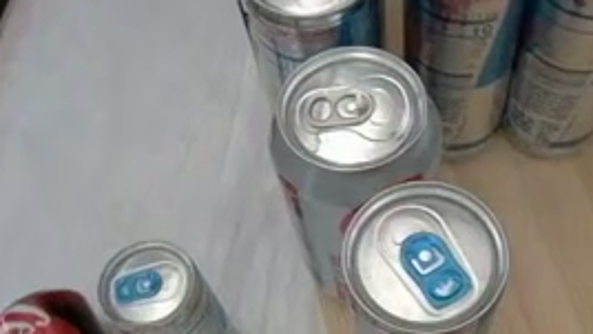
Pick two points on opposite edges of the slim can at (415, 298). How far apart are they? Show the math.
True span ~ 4.7 cm
Edges: (349, 303), (502, 293)
Span in pixels = sqrt((502 - 349)**2 + (303 - 293)**2) = 153 px
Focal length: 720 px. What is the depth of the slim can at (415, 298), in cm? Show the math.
Depth = focal length * true span / span in pixels = 720 * 4.7 / 153 = 22.1 cm
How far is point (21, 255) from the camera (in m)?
0.530
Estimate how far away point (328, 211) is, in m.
0.262
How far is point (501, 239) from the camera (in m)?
0.226
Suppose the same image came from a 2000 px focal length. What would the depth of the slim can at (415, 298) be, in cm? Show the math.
Depth = focal length * true span / span in pixels = 2000 * 4.7 / 153 = 61.4 cm
